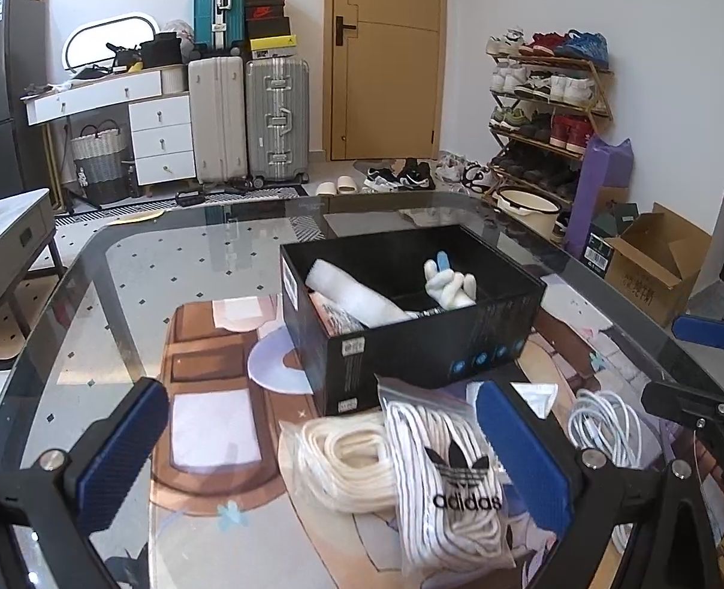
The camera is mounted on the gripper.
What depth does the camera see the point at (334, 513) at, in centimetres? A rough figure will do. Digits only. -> 18
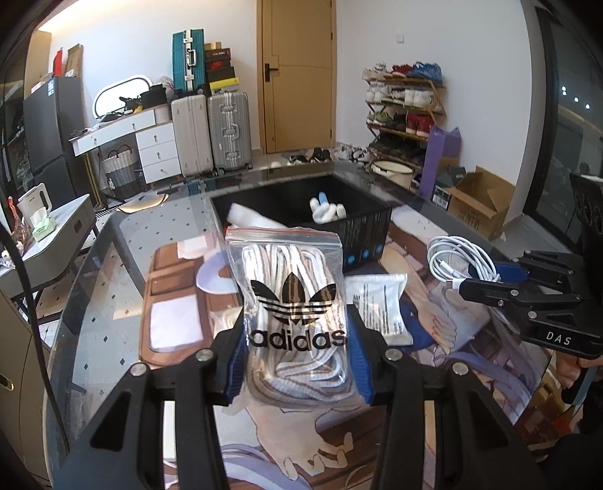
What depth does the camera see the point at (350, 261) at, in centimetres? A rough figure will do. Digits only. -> 25
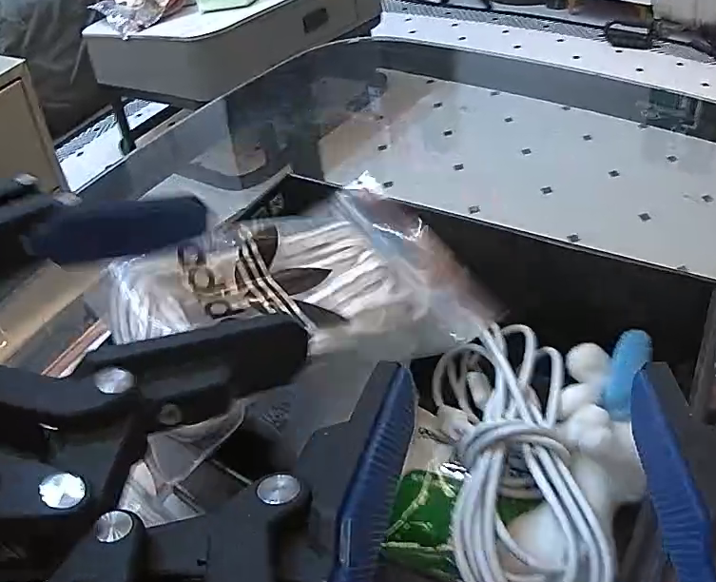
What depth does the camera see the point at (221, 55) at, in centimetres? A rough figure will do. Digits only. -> 103
